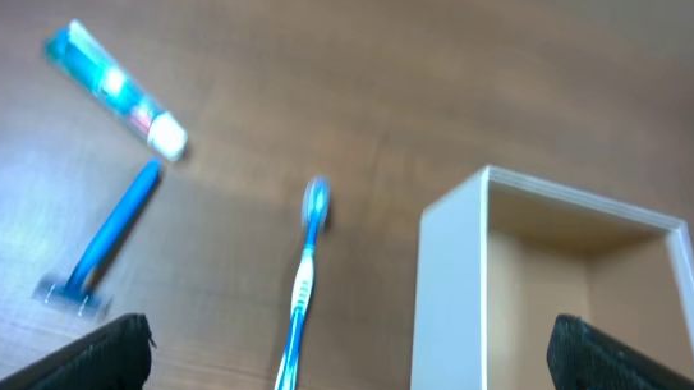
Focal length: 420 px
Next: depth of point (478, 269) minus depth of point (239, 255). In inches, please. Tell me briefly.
Something like -2.3 inches.
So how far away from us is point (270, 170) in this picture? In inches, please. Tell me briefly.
Looks like 14.0 inches.
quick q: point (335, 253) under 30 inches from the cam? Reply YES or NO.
YES
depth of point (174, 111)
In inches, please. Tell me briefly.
13.8 inches or so.
